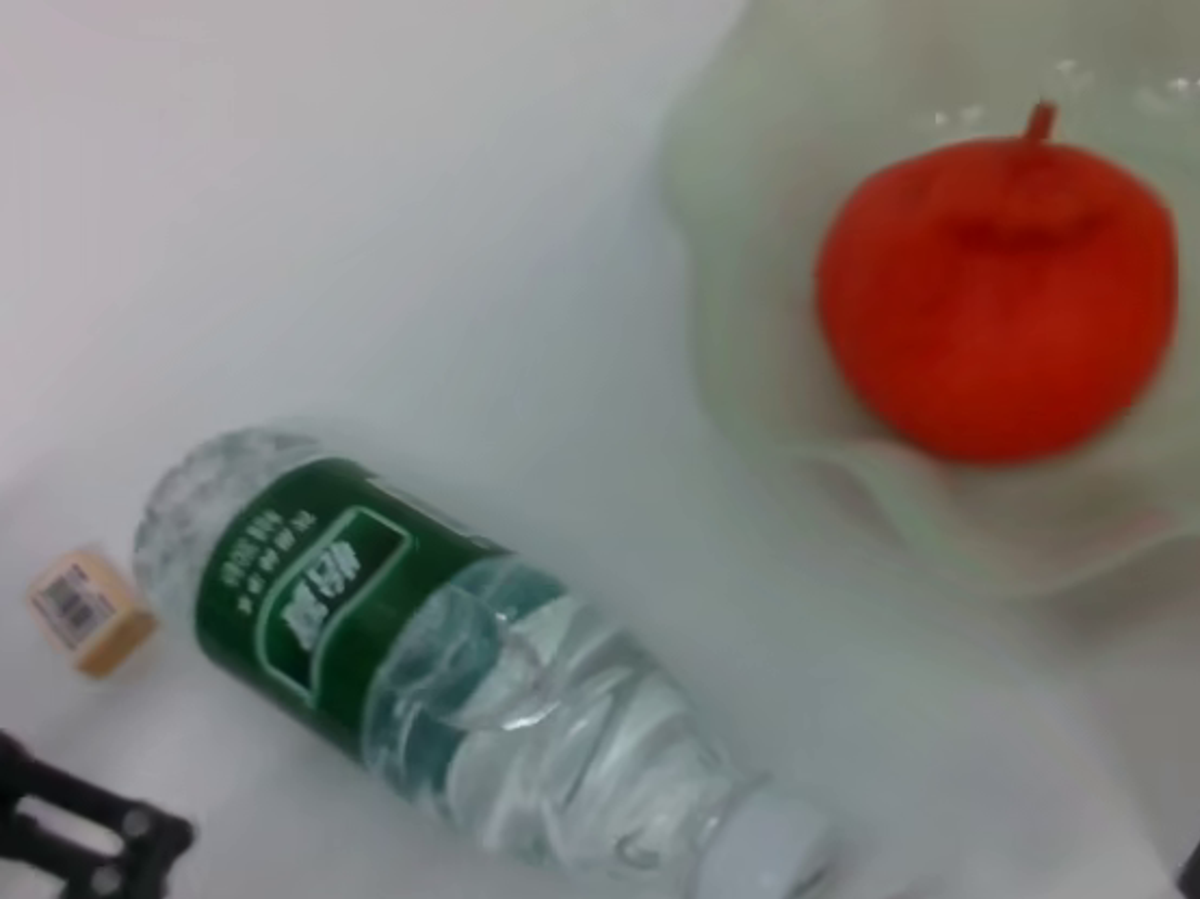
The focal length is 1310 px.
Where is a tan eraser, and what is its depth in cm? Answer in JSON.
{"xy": [87, 609], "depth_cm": 35.3}
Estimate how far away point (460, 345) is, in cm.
38.6
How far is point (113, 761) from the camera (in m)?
0.345
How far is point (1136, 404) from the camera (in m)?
0.333
